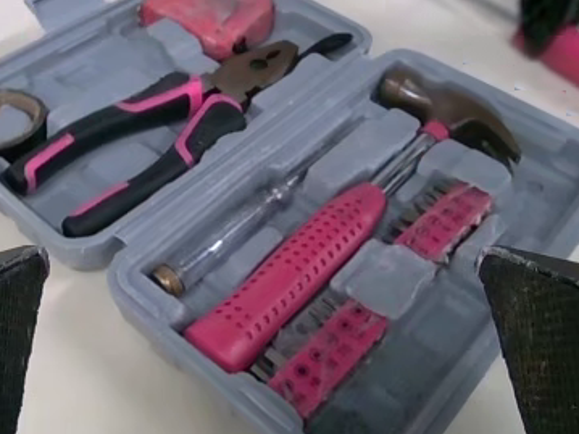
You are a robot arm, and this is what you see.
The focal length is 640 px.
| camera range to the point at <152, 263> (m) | 0.230 |
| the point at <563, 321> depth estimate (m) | 0.086 |
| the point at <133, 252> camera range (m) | 0.227 |
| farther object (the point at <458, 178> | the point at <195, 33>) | point at <195, 33> |
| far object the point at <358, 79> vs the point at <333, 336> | point at <358, 79> |
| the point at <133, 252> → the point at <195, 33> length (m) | 0.143 |
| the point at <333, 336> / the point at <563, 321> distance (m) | 0.136 |
